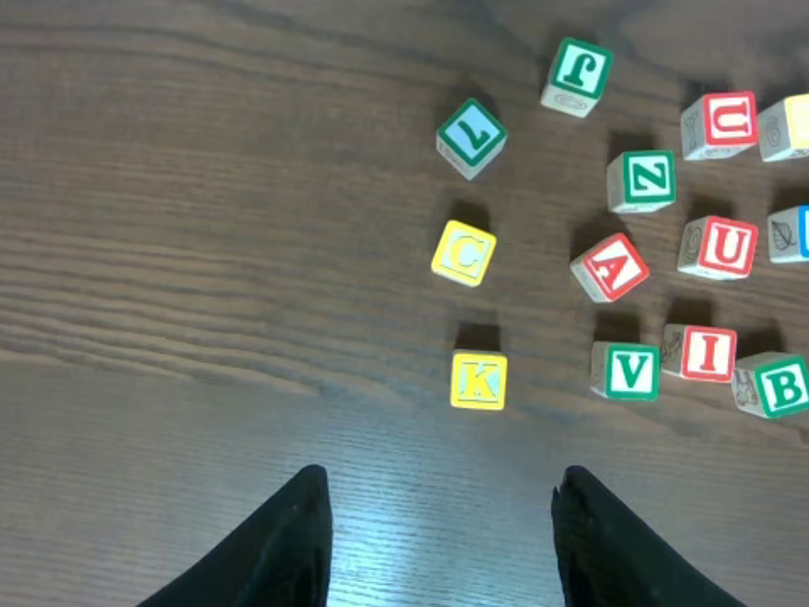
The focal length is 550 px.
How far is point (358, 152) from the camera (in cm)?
33.9
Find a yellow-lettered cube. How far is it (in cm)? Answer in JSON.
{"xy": [466, 243], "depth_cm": 30.8}
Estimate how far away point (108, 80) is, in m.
0.34
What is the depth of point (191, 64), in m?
0.34
